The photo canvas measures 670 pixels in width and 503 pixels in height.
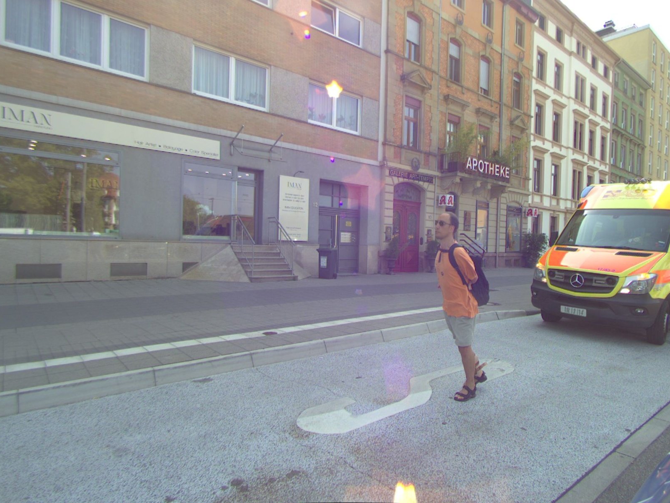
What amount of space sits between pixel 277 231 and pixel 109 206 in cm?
525

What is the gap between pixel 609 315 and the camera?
6210 mm

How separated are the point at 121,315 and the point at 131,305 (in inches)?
34.6

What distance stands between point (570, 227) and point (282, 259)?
8482 mm

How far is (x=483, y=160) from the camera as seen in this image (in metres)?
20.3

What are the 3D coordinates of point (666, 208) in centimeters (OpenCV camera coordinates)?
(561, -70, 685)

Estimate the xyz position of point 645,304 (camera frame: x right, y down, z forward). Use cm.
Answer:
(458, 75, 599)

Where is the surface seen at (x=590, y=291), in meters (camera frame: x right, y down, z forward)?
(4.01, 0.60, 6.42)

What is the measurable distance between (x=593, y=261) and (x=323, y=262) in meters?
9.04

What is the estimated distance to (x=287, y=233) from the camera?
1482cm

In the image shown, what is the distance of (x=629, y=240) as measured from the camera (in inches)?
266

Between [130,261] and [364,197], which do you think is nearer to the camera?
[130,261]

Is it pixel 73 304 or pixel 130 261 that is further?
pixel 130 261

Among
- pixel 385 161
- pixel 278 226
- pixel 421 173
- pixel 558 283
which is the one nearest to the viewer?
pixel 558 283

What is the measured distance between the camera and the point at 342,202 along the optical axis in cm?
1721

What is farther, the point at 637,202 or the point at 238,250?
the point at 238,250

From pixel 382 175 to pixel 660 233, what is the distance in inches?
462

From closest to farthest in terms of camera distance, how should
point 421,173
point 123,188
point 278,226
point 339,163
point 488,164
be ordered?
point 123,188, point 278,226, point 339,163, point 421,173, point 488,164

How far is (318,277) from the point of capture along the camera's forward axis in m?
14.0

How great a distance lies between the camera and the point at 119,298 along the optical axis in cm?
847

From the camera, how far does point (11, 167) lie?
14646mm

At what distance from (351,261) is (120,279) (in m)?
8.90

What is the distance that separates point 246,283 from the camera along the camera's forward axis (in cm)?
1159
